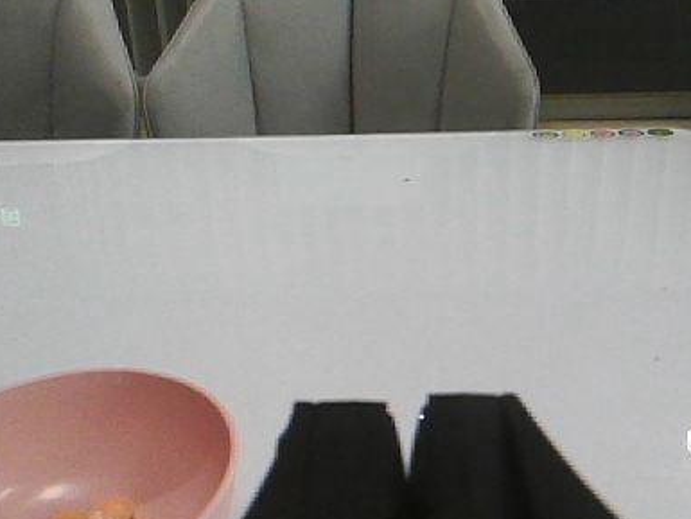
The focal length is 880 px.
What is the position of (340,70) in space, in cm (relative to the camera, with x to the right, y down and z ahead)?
(-0.7, -24.6, 114.5)

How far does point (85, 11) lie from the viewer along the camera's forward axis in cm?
109.4

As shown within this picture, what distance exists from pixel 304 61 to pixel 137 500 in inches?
32.70

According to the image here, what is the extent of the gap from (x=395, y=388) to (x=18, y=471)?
18.8 cm

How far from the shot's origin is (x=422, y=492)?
0.095m

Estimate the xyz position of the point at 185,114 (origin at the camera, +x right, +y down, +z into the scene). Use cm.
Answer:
(-19.3, -17.6, 107.6)

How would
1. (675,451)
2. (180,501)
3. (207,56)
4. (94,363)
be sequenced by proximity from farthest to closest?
(207,56) > (94,363) > (675,451) > (180,501)

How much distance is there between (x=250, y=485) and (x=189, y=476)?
0.039 meters

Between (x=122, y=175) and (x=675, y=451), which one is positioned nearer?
(x=675, y=451)

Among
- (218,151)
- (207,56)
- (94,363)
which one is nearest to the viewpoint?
(94,363)

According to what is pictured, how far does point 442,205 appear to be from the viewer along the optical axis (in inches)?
27.45

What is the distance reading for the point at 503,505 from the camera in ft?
0.301

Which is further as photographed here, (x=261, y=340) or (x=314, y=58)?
(x=314, y=58)

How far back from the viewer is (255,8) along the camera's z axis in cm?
111.8

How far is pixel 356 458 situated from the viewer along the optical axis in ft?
0.322

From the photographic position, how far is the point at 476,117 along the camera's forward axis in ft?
3.450

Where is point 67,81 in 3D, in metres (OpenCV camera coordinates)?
(-0.341, -0.219, 1.100)

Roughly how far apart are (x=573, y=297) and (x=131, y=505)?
0.992 feet

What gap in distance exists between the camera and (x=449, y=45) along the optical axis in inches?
42.58

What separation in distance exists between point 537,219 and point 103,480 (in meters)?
0.392

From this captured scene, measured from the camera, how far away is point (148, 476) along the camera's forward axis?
386 millimetres

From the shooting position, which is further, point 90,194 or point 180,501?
point 90,194

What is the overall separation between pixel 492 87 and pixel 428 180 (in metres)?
0.328
